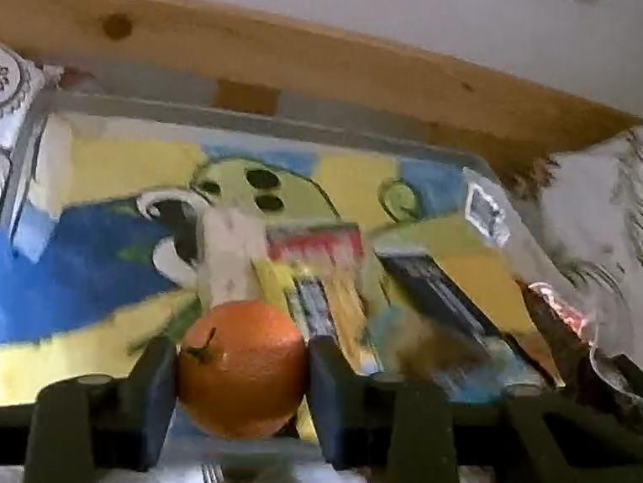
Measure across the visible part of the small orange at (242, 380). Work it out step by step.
Real size ~ 3.1 cm
Endpoints: (242, 300), (242, 437)
Size in the image = 437 - 300 = 137 px
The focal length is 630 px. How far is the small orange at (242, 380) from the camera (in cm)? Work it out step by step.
Depth = focal length * real size / size in the image = 630 * 3.1 / 137 = 14.3 cm
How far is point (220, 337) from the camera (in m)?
0.133
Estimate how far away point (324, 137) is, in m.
0.474
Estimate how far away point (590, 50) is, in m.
0.566
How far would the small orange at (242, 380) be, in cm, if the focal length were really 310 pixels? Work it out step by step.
Depth = focal length * real size / size in the image = 310 * 3.1 / 137 = 7.0 cm
